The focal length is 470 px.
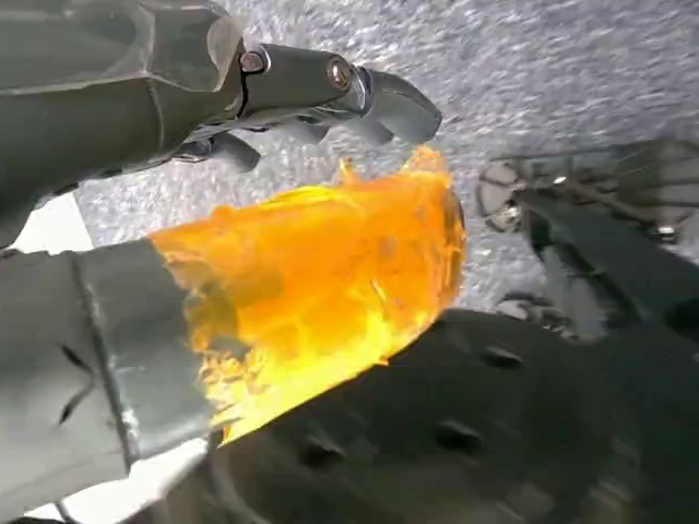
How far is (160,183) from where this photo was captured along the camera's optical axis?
1.028 m

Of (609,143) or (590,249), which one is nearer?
(590,249)

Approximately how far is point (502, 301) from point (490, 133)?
25.4cm

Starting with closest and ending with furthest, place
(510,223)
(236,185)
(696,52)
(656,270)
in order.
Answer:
(656,270), (696,52), (510,223), (236,185)

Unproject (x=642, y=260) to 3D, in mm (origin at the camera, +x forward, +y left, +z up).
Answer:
(300, -182, 1)

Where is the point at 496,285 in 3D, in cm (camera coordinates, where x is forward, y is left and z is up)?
(72.4, -22.1, -3.6)

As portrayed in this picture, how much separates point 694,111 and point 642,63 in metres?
0.073

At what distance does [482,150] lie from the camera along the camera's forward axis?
643mm

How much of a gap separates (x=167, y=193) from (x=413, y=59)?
0.636 metres

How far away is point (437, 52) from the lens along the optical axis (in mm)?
622

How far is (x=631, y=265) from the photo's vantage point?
0.977 ft

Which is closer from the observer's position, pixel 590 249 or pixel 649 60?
pixel 590 249

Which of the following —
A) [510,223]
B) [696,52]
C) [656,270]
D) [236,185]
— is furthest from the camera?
[236,185]

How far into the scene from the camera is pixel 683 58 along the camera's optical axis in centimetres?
49.7

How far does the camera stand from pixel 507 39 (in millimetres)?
573

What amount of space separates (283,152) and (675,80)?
0.546 meters

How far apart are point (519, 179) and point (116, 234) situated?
1022 millimetres

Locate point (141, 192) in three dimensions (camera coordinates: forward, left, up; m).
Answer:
(1.076, 0.494, 0.165)

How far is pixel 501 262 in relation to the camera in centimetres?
70.3

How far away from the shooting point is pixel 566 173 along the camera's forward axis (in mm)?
573

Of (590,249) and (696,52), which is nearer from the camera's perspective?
(590,249)

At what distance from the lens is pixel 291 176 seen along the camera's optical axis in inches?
32.05

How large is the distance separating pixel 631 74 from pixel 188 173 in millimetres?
782
